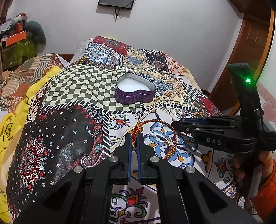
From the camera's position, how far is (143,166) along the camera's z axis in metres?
0.076

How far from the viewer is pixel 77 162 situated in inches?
5.10

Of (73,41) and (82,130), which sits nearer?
(82,130)

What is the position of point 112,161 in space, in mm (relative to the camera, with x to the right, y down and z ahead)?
(-19, 36, 78)

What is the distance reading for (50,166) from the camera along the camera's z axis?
11.0 centimetres

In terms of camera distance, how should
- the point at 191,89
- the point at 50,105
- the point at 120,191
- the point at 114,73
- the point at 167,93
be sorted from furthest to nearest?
the point at 191,89 > the point at 114,73 > the point at 167,93 > the point at 50,105 > the point at 120,191

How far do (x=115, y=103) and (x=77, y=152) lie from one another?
14.6 cm

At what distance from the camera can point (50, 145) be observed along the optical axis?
0.132 m

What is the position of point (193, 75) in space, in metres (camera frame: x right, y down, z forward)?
(0.995, -0.640, 1.808)

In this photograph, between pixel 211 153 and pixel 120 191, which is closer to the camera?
pixel 120 191

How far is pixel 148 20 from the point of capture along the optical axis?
3.579ft

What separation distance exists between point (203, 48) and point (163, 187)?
2.034 m

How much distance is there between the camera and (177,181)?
0.065 meters

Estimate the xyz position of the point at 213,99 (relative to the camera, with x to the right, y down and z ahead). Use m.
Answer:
(1.468, -0.236, 1.876)

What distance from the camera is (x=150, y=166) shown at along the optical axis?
77 millimetres

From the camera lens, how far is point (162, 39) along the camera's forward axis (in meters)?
1.309

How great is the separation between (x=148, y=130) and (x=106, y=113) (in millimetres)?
94

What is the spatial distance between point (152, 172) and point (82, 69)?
0.317 meters

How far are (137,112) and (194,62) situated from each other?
1.842m

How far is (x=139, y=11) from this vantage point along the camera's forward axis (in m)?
0.994

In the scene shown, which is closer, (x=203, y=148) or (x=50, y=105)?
(x=203, y=148)

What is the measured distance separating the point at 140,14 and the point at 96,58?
1.109m

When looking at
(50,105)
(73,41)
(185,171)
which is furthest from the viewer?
(73,41)
